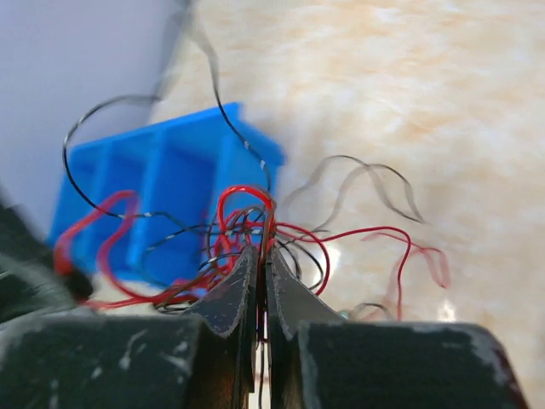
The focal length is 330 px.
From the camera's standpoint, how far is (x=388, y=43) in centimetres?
41.8

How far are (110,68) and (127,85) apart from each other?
0.047m

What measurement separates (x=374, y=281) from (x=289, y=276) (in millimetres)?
284

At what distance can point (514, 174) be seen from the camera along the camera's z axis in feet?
1.006

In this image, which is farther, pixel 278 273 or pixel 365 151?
pixel 365 151

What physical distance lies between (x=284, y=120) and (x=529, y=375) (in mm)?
396

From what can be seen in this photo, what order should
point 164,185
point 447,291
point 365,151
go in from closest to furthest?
point 447,291
point 365,151
point 164,185

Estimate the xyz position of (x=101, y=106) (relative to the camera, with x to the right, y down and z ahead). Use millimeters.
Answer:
(-358, -211, 695)

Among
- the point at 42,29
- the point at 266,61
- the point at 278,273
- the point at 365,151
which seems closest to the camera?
the point at 278,273

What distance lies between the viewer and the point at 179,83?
0.693 metres

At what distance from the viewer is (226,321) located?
7.0cm

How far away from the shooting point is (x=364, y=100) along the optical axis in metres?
0.421

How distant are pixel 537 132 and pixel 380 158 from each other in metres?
0.147

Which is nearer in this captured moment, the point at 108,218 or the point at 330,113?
the point at 330,113

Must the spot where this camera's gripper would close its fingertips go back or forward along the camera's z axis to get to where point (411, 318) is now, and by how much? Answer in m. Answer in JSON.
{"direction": "forward", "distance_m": 0.182}

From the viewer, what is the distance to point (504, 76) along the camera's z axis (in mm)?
331

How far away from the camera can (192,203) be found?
0.516 meters

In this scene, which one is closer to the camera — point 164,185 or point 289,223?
point 289,223

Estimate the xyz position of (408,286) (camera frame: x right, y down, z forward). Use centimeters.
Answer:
(13.9, 8.1, 34.0)

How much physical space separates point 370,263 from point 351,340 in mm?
354

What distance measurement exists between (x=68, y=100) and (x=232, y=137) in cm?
45.5

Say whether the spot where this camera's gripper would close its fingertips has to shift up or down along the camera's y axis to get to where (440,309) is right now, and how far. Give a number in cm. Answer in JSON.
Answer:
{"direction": "down", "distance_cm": 7.8}

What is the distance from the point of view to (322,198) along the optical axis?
1.392ft

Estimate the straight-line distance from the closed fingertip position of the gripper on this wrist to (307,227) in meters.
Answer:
0.283

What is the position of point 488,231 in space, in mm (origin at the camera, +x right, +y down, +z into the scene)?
(202, 22, 309)

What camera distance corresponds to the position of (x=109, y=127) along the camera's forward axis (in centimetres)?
71.6

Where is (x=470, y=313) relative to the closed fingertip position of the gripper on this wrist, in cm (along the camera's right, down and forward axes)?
(18.5, 7.8, 15.3)
